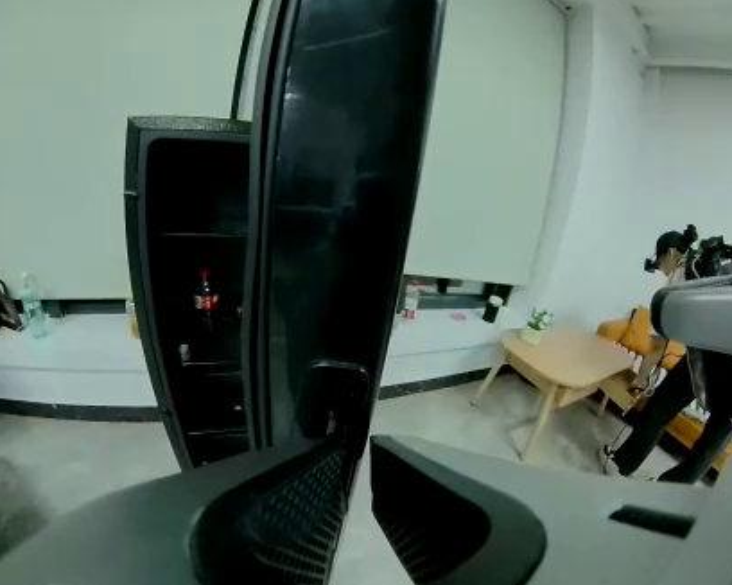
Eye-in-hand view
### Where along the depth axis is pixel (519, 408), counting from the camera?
1.42m

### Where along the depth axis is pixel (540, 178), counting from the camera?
1.44m

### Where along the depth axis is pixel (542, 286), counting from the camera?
1.58m

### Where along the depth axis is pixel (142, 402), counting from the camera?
0.86m

